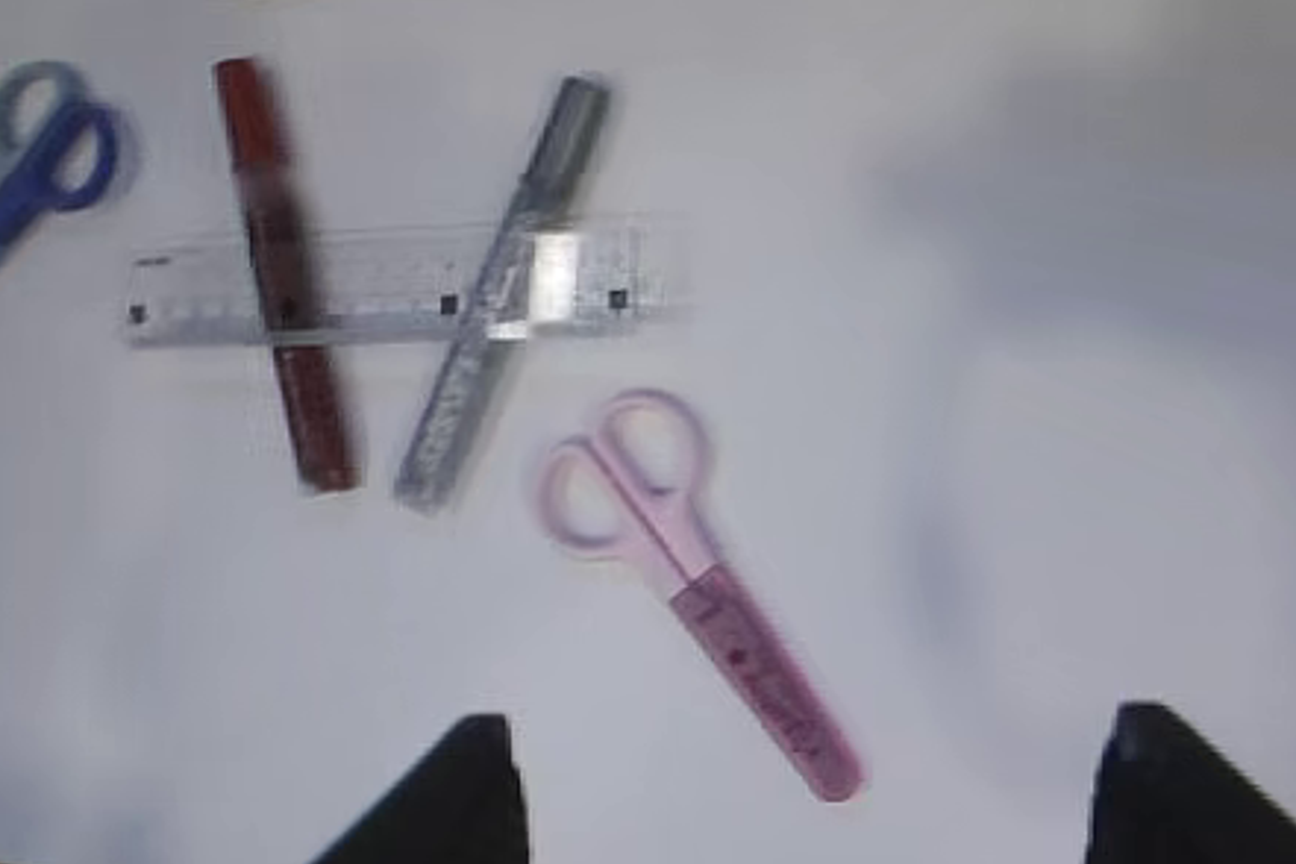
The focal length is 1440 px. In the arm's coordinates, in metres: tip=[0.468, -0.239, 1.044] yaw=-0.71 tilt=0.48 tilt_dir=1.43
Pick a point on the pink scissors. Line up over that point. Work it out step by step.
Pink scissors: at (695, 586)
Going straight down, the gripper lands at: (1053, 519)
Offset right in the picture ~ -0.096 m
Offset up in the picture ~ -0.019 m
Picture right, in the arm's axes = (cos(yaw), sin(yaw)) = (cos(-0.71), sin(-0.71)) = (0.758, -0.652)
Picture up, in the arm's axes = (-sin(yaw), cos(yaw)) = (0.652, 0.758)
Move = offset right * picture right + offset up * picture up = -0.096 * (0.758, -0.652) + (-0.019) * (0.652, 0.758) = (-0.085, 0.048) m
Target = tip + move = (0.468, -0.239) + (-0.085, 0.048) = (0.383, -0.191) m
Distance to move = sqrt((-0.085)**2 + 0.048**2) = 0.098 m
Lined up before the move (within 0.02 m)? 0.098 >= 0.02, so no
